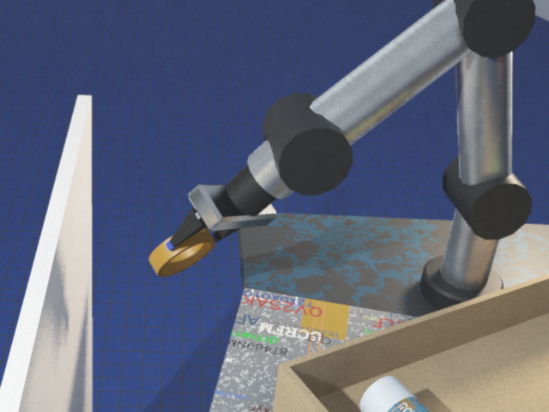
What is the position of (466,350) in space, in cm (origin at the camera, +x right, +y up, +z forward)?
(26.7, -20.1, 120.0)

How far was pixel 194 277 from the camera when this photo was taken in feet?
8.026

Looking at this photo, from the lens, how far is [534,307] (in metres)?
1.268

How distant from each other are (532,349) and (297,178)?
446 millimetres

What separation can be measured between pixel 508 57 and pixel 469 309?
0.340 m

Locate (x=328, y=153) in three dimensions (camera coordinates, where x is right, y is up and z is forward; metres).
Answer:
(0.064, 0.063, 1.036)

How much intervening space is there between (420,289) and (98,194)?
1.673 m

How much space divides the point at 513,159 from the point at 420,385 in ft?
7.720

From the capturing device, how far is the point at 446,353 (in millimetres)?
1191

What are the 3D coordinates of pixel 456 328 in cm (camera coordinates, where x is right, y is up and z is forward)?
(25.0, -16.8, 118.1)

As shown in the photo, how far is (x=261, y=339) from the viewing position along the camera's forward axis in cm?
117.9

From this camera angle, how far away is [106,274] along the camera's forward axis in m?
2.416

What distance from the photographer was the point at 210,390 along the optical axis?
6.772 feet

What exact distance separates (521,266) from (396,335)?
15.48 inches

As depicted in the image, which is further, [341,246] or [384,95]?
[341,246]

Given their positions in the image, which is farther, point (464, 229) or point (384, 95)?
point (464, 229)

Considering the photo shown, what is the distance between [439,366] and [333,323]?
160 mm

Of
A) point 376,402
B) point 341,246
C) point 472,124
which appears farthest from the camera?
point 341,246

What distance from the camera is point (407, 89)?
105.3 cm

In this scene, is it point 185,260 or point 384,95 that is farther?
point 185,260

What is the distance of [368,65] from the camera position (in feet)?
3.471

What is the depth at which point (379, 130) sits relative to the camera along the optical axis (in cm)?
342.5

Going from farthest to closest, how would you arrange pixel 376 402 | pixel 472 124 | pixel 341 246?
pixel 341 246, pixel 472 124, pixel 376 402
